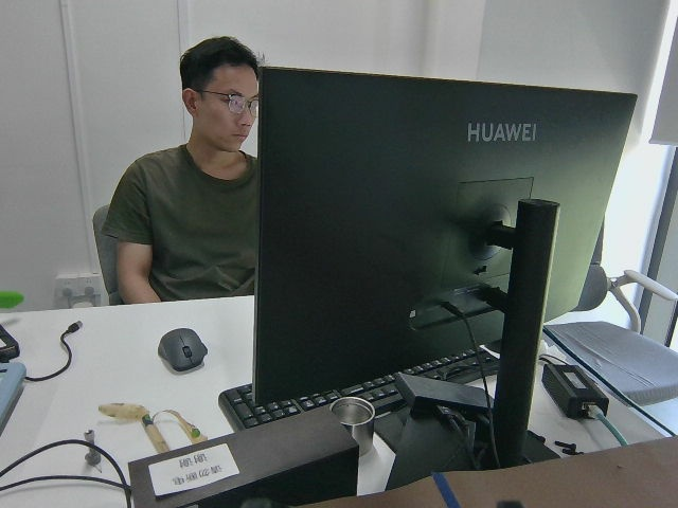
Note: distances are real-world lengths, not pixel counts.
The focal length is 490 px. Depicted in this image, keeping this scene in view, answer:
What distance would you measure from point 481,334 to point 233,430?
34.6 cm

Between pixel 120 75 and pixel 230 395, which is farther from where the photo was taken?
pixel 120 75

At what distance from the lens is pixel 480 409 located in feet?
2.11

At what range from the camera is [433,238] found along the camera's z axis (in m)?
0.51

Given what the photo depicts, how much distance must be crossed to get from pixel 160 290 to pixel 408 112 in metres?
0.99

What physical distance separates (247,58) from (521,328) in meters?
0.99

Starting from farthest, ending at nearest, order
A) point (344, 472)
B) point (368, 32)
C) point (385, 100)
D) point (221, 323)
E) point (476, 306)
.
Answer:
1. point (368, 32)
2. point (221, 323)
3. point (476, 306)
4. point (344, 472)
5. point (385, 100)

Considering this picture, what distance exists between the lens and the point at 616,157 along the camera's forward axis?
2.151 feet

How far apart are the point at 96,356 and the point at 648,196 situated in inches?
82.63

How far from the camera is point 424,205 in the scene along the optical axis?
0.49 metres

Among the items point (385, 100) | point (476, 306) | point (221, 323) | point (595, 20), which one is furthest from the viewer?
point (595, 20)

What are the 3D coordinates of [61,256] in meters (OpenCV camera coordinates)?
(-1.193, 0.018, 2.098)

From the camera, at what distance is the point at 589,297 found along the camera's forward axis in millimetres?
1693

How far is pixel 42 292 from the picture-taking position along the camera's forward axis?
2.12m

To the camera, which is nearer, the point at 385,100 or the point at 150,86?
the point at 385,100

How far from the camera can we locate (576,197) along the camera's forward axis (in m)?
0.63

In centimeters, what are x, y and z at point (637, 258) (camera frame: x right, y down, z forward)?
(128.0, 2.8, 210.8)

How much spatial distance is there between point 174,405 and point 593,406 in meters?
0.58

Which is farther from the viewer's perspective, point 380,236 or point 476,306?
point 476,306

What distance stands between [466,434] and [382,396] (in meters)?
0.15

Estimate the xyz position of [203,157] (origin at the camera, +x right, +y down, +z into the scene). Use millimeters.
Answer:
(-360, -252, 1295)

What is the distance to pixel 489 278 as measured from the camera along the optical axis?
1.901ft

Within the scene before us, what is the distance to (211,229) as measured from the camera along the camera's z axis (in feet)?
4.21
